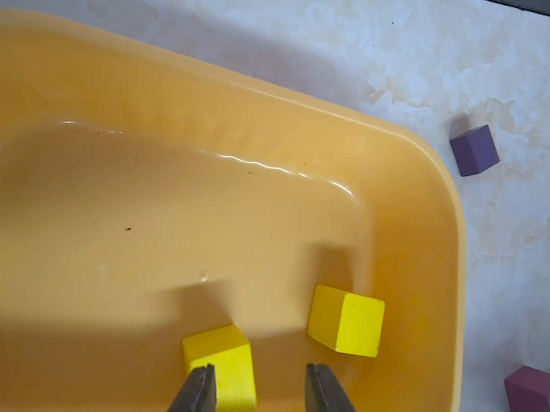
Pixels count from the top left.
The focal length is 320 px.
The photo shows the yellow cube at <347, 316>, relative to the orange tub at <67, 196>, on the right.
Sliding the orange tub at <67, 196> over to the yellow cube at <347, 316> would move it in the image in this vertical direction: down.
